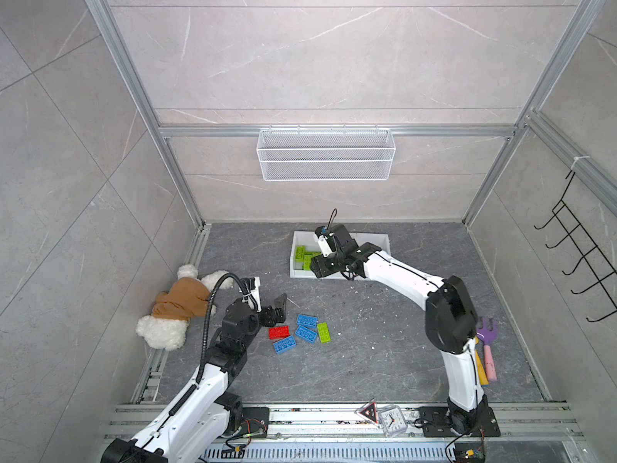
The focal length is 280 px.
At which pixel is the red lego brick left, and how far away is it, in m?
(275, 332), 0.893 m
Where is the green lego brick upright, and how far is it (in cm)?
(324, 333), 90.4 cm
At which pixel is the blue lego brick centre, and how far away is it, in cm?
(303, 333), 89.2 cm
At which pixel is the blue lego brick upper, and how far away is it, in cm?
(311, 321), 91.9 cm
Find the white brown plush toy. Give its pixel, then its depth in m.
(184, 301), 0.905 m
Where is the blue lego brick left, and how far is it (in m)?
(280, 347), 0.872 m
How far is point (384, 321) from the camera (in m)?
0.940
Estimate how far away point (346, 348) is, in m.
0.882
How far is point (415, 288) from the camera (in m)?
0.572
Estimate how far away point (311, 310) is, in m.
0.966
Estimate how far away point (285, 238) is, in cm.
117.7
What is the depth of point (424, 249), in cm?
114.5
